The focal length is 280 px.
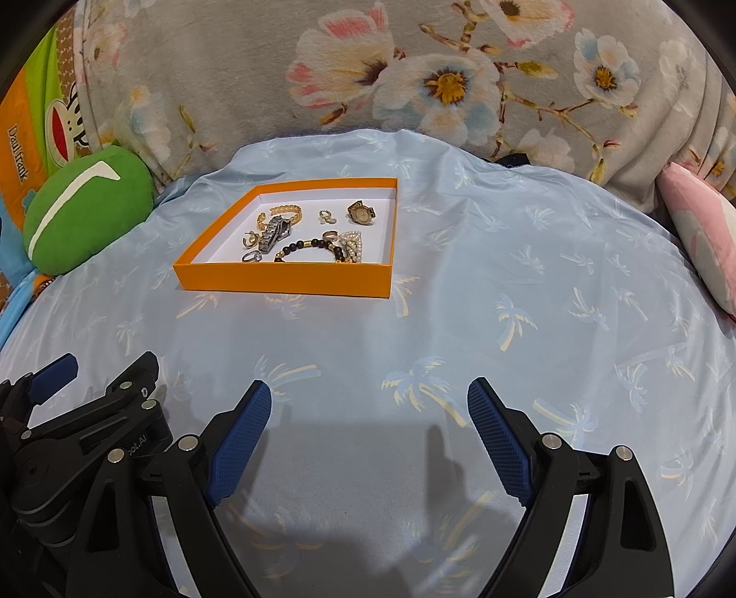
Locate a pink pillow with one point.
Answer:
[704, 234]

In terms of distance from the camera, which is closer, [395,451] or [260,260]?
[395,451]

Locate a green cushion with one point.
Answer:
[87, 214]

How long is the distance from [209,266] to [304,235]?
0.385ft

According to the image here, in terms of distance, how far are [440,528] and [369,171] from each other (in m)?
0.417

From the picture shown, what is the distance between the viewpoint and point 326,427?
143 millimetres

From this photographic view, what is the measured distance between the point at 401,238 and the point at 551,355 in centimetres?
18.4

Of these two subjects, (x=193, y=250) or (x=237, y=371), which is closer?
(x=237, y=371)

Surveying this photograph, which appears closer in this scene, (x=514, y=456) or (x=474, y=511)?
(x=514, y=456)

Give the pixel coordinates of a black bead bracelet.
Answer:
(312, 243)

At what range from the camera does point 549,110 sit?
1.084 feet

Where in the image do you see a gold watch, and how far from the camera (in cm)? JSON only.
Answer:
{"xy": [361, 212], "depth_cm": 30.4}

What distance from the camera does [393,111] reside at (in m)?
0.392

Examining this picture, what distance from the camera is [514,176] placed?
353mm

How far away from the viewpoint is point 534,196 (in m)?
0.337

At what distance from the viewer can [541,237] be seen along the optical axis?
0.971 ft

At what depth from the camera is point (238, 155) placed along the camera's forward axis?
0.415 meters

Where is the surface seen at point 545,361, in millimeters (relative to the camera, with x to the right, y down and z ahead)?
(121, 36, 168)

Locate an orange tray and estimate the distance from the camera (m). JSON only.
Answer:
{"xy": [285, 278], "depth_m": 0.219}

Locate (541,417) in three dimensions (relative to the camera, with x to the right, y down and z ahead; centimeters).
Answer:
(10.1, 6.4, 13.7)

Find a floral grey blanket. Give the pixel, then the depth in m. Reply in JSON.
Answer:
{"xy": [413, 83], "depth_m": 0.343}

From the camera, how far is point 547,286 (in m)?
0.230

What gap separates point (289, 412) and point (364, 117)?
1.514ft
